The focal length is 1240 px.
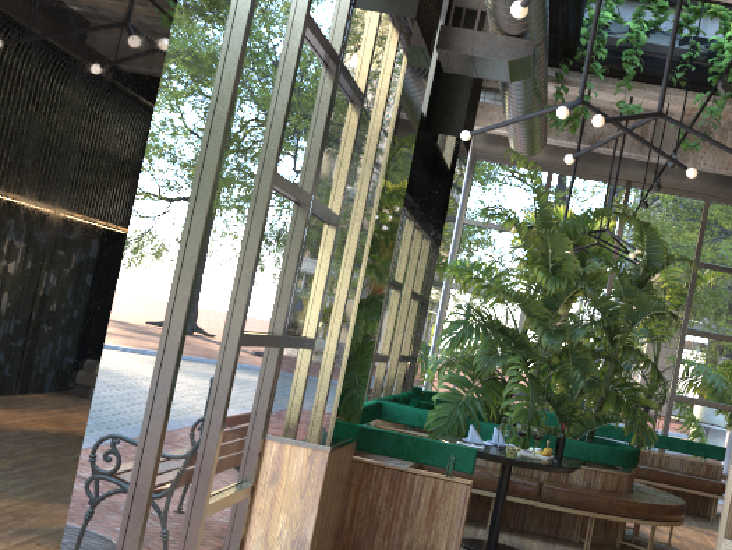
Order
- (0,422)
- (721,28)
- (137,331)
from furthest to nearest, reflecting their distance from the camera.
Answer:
1. (721,28)
2. (137,331)
3. (0,422)

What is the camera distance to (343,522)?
7.98m

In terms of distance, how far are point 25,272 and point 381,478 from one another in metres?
5.57

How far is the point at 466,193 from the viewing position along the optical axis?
15228 millimetres

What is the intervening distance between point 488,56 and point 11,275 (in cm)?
581

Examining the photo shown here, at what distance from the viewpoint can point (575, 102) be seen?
20.2 feet

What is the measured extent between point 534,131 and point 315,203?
16.0 feet

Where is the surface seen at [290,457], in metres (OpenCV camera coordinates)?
(-0.42, 1.03, 7.05)

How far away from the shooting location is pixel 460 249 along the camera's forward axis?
1526 cm

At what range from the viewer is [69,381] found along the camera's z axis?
2.97 metres

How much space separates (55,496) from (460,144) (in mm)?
8387

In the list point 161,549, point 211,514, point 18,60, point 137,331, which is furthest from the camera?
point 211,514

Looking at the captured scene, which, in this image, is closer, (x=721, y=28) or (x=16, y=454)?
(x=16, y=454)

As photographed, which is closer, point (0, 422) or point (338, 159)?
point (0, 422)

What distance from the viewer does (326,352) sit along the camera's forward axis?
706 cm

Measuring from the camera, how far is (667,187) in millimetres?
14878

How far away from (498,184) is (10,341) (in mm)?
12912

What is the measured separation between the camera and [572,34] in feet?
31.8

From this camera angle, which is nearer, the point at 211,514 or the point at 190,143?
the point at 190,143

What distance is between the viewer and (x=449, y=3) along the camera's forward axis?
10756 mm

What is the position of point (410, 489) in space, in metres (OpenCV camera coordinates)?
(0.29, 1.37, 7.94)

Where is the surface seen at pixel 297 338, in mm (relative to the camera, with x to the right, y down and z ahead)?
(-386, 359, 7085)

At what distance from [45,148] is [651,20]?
8917mm
